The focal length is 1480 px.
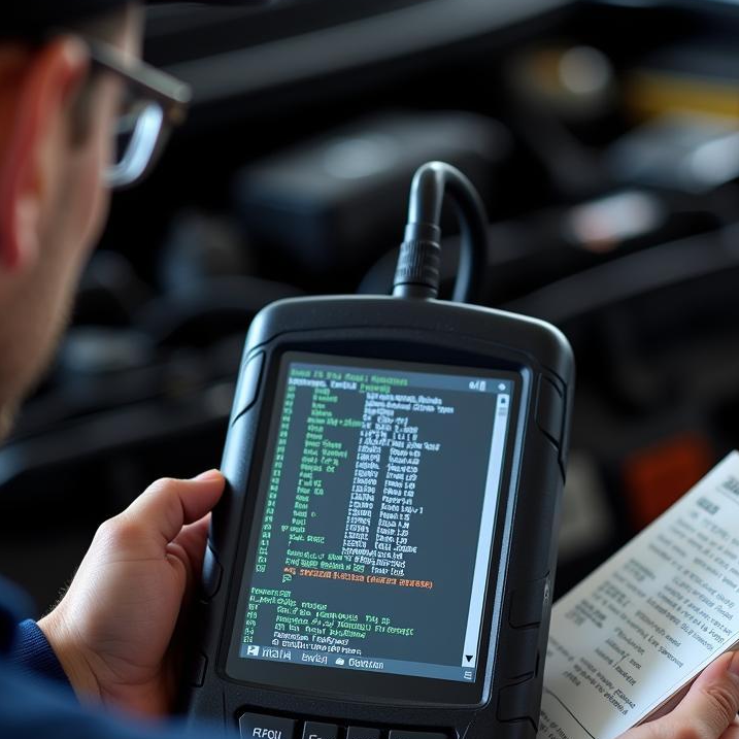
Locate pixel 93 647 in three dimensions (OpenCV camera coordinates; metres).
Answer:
(-0.16, 0.16, 0.85)

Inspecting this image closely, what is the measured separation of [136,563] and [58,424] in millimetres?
474

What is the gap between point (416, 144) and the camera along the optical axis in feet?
5.75

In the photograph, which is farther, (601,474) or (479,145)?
(479,145)

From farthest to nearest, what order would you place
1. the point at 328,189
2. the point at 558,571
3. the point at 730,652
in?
1. the point at 328,189
2. the point at 558,571
3. the point at 730,652

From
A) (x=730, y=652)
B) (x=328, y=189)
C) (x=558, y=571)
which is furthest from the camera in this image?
(x=328, y=189)

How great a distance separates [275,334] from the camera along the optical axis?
2.89ft

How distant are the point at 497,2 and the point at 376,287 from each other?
2.65 ft

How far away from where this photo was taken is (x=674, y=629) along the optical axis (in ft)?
2.68

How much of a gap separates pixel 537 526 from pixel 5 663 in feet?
0.96

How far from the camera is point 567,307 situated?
1413 millimetres

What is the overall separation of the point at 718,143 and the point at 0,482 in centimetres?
104

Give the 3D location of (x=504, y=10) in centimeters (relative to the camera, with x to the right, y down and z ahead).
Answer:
(19, -49, 204)

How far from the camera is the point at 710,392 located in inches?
58.8

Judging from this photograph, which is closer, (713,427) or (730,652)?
(730,652)

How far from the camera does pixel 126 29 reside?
609 mm

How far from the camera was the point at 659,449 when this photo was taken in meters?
1.38

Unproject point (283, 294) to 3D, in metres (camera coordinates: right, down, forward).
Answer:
(-0.09, -0.08, 1.50)

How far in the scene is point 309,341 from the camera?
0.87 m

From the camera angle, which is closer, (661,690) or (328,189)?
(661,690)

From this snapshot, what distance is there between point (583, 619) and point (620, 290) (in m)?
0.63

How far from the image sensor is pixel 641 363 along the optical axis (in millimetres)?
1458

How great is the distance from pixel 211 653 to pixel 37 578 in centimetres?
39
